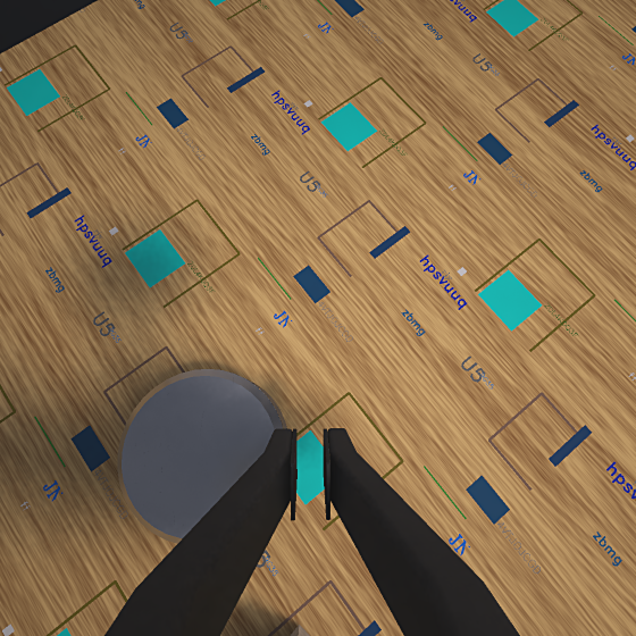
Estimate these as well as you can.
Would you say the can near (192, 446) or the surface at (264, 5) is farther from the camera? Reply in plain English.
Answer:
Between the can near (192, 446) and the surface at (264, 5), the object deeper in the scene is the surface at (264, 5).
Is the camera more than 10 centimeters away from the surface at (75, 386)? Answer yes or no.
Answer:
Yes.
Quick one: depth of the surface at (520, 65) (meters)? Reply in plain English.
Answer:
From where the picture was taken, the surface at (520, 65) is about 0.29 meters away.
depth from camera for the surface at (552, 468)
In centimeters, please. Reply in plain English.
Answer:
In camera coordinates, the surface at (552, 468) has a depth of 23 centimeters.
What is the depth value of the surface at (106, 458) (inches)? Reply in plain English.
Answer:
The z-distance from the camera to the surface at (106, 458) is 9 inches.
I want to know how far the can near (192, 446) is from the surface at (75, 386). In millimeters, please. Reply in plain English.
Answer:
The straight-line distance between the can near (192, 446) and the surface at (75, 386) is 96 millimeters.
